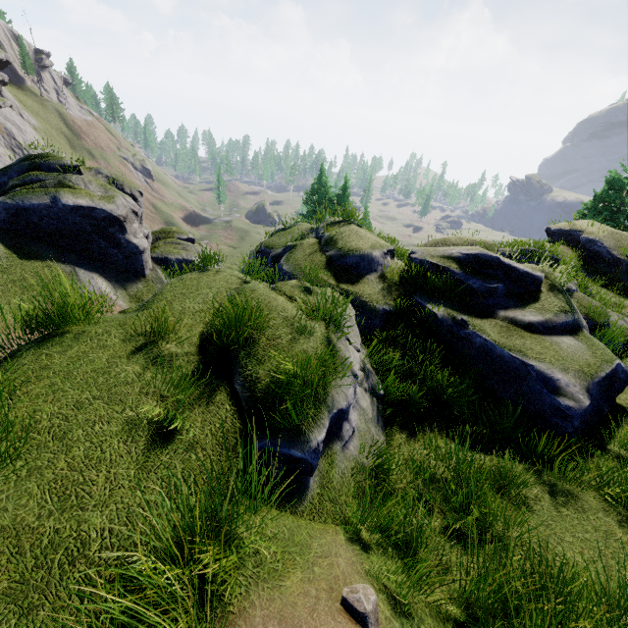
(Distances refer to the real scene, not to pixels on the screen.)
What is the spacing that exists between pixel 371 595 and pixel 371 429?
3.50m

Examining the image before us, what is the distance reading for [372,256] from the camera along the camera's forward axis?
374 inches

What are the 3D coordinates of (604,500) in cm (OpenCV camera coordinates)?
(460, 295, 496)

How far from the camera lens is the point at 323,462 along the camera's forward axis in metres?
4.38

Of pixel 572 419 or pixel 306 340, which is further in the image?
pixel 572 419

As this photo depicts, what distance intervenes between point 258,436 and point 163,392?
1.30 metres

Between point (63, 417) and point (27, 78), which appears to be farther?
point (27, 78)

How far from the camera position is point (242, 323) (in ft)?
16.4

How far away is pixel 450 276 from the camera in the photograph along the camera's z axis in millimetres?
8938

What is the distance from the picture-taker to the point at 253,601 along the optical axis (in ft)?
7.61

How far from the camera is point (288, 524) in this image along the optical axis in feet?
11.0

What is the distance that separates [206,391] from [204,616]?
2.32m

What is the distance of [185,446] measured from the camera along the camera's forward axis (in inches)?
140

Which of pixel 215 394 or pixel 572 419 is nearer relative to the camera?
pixel 215 394

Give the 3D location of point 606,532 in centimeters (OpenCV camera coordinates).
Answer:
(414, 308, 443)

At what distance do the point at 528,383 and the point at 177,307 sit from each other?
711 centimetres

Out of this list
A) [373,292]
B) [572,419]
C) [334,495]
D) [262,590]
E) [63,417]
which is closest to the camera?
[262,590]

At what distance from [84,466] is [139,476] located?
0.48 meters

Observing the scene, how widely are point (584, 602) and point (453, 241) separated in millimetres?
16748

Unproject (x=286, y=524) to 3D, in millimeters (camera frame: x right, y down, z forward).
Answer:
(-297, 2232, 3330)

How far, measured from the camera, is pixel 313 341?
5.13m

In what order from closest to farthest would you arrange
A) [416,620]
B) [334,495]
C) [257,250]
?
1. [416,620]
2. [334,495]
3. [257,250]

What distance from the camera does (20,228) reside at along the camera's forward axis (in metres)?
13.5
